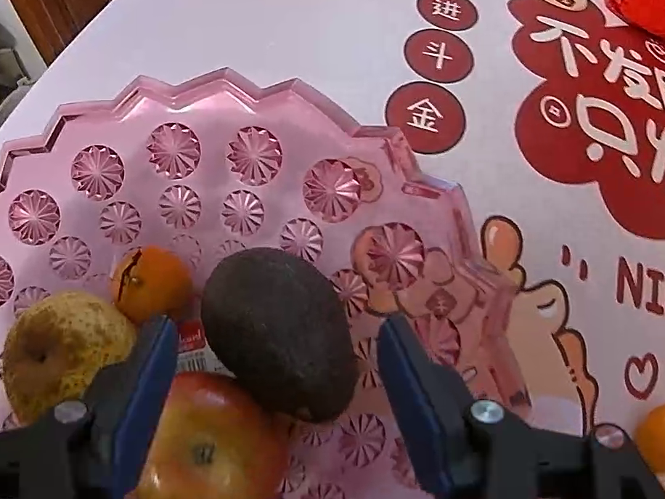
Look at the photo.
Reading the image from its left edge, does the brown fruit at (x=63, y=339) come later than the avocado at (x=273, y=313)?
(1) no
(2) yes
1
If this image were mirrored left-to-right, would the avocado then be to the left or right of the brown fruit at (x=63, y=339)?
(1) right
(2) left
2
